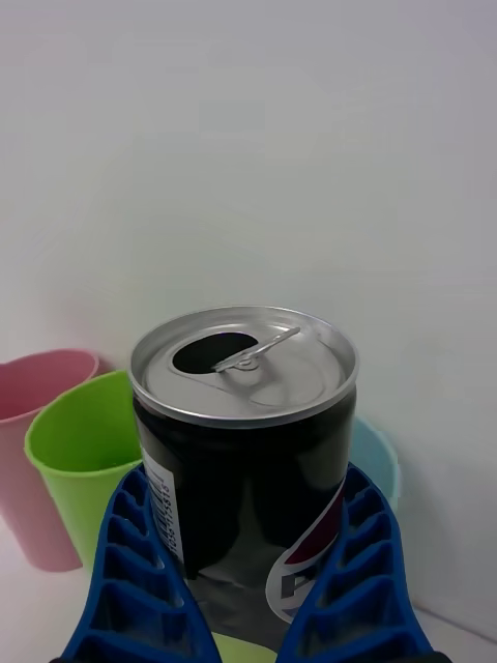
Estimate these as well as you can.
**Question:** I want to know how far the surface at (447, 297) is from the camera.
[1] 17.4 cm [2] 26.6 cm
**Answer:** [2] 26.6 cm

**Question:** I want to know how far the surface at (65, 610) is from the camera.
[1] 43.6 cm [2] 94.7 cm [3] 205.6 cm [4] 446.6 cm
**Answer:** [1] 43.6 cm

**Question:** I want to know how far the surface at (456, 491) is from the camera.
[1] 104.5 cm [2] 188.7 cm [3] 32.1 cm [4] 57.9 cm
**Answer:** [3] 32.1 cm

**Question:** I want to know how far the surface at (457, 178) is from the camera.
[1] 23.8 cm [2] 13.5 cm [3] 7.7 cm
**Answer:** [1] 23.8 cm

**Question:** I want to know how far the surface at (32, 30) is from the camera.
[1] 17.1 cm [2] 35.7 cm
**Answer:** [2] 35.7 cm

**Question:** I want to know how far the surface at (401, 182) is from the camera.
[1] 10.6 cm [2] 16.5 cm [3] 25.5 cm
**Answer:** [3] 25.5 cm

